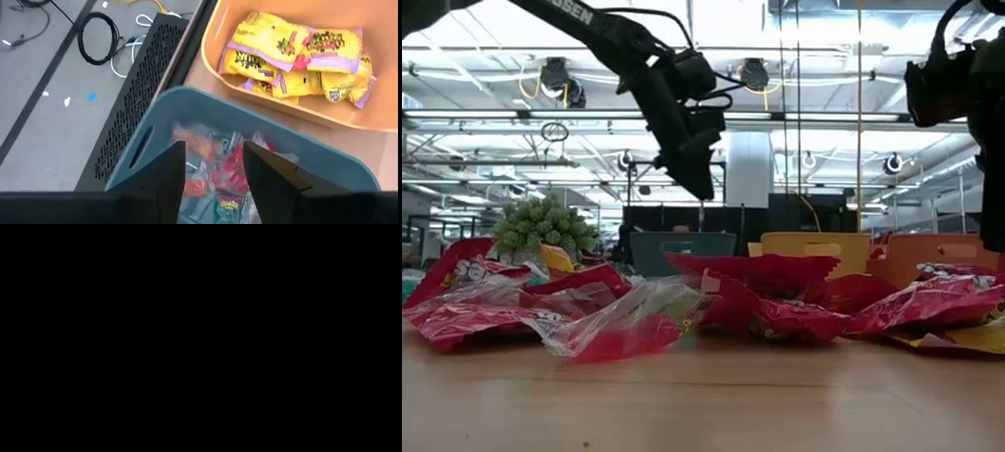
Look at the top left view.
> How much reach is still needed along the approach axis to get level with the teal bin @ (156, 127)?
I'd say 0.090 m.
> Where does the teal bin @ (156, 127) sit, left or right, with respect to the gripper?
For the teal bin @ (156, 127), it's left.
